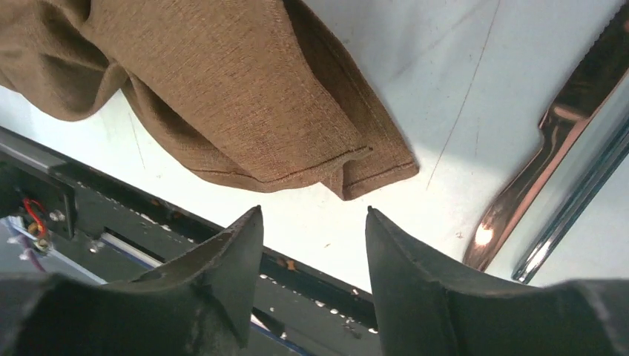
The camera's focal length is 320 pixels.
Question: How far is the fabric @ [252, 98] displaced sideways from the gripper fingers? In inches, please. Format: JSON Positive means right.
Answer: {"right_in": -1.4}

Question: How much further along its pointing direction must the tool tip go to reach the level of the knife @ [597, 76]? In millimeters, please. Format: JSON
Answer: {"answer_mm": 52}

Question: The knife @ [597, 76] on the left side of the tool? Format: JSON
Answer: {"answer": false}

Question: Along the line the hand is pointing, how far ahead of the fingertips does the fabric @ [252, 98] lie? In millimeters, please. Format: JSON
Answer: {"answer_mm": 69}

